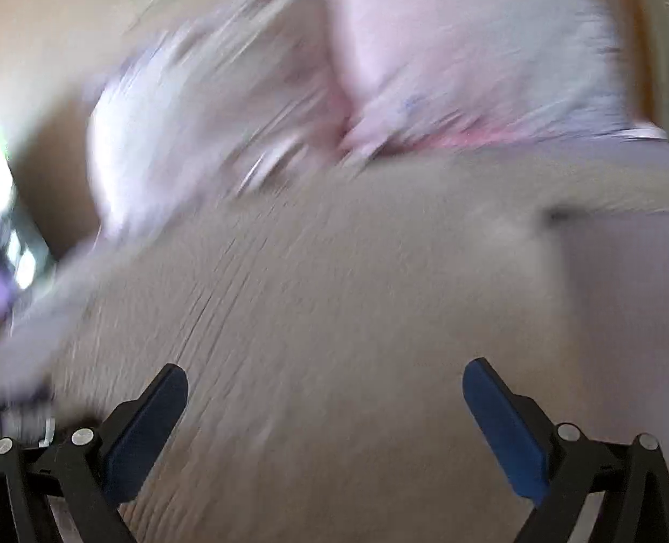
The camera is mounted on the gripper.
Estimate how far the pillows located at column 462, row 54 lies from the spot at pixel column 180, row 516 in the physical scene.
about 50.3 cm
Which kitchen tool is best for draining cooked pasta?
A colander
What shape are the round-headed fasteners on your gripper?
Circular
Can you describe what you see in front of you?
I see a slightly blurry view of a beige, ribbed-looking cloth surface with two pale, pink-tinged pillows behind it and my gripper's two fingers in front.
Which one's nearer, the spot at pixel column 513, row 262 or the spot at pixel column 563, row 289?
the spot at pixel column 563, row 289
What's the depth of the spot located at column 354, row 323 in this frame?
about 20.8 cm
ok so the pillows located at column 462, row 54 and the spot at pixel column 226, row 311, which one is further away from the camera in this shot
the pillows located at column 462, row 54
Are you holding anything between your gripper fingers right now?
No, there is nothing between my gripper fingers.
